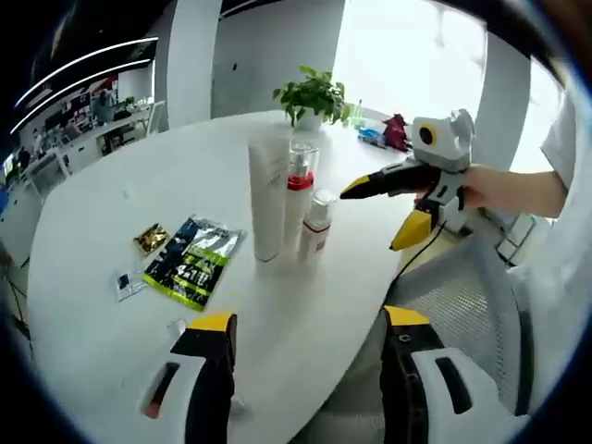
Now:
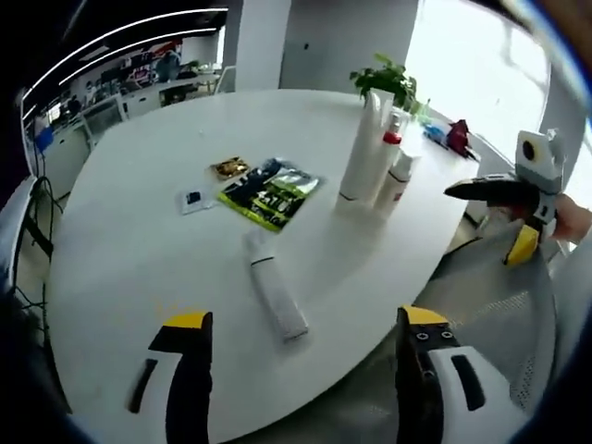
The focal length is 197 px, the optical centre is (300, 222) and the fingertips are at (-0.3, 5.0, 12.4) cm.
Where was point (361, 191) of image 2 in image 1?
[274, 251]
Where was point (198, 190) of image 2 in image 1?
[126, 271]
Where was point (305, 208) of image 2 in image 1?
[226, 275]
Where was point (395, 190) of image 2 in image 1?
[315, 241]
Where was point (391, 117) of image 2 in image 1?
[294, 158]
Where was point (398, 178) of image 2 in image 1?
[314, 228]
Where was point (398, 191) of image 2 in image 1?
[319, 241]
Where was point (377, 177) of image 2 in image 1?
[291, 230]
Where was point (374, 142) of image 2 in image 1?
[274, 196]
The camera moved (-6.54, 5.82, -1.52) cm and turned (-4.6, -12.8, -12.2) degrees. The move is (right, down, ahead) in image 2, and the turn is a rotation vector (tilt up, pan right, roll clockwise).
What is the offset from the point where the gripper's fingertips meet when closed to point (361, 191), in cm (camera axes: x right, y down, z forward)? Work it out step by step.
Same point in image 1: (274, 251)
Lens distortion: small
Corrected for the turn = (274, 251) rotated by (4.6, 12.8, 12.2) degrees = (314, 234)
Shift in x = 314 − 361 = -47 px
Pixels from centre = 314 − 300 = 14 px
Depth = (focal length × move right − pixels from centre × move ahead) / shift = (197 × (-6.54) − 14 × (-1.52)) / (-47) = (-1288.38 − (-21.28)) / (-47) = -1267.1 / (-47) = 27.0 cm
Right of the camera ≈ 8.7 cm
Down from the camera ≈ -4.5 cm
From the fingertips = (right, down, depth) − fingertips = (8.7, -4.5, 27.0) − (-0.3, 5.0, 12.4) = (9.0, -9.5, 14.6) cm
Would the fingertips close on that exact spot? no
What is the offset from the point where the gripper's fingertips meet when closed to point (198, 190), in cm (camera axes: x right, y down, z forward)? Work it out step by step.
Same point in image 1: (126, 271)
Lens distortion: too large to triangulate
Depth by eye ≈ 29.5 cm
Right of the camera ≈ -17.1 cm
Down from the camera ≈ -5.4 cm
From the fingertips = (right, down, depth) − fingertips = (-17.1, -5.4, 29.5) − (-0.3, 5.0, 12.4) = (-16.8, -10.4, 17.1) cm
Would the fingertips close on that exact spot? no
